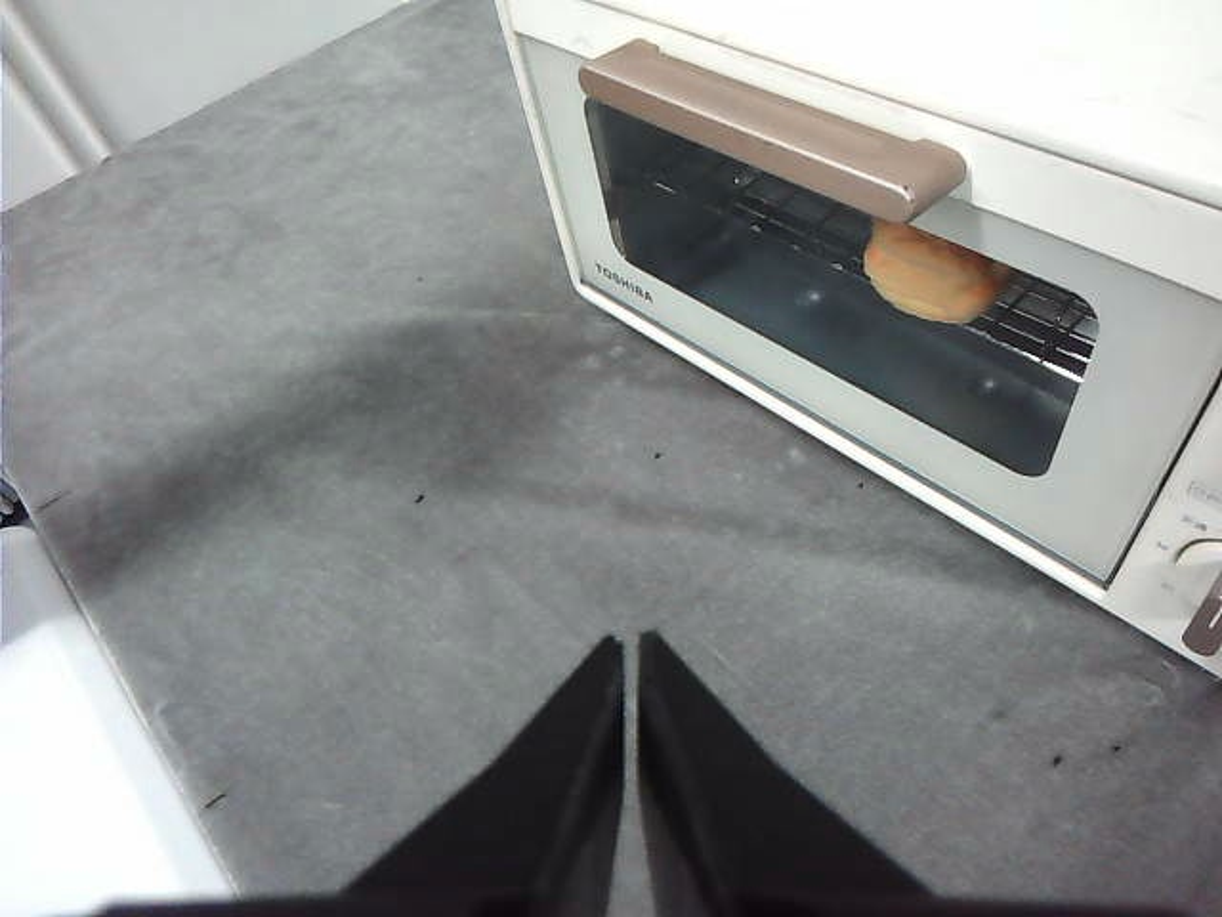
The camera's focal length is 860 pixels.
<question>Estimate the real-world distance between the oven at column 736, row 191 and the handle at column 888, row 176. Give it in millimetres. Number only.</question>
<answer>272</answer>
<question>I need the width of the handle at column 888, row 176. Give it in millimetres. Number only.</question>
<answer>23</answer>
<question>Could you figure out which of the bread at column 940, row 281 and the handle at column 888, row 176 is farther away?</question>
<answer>bread</answer>
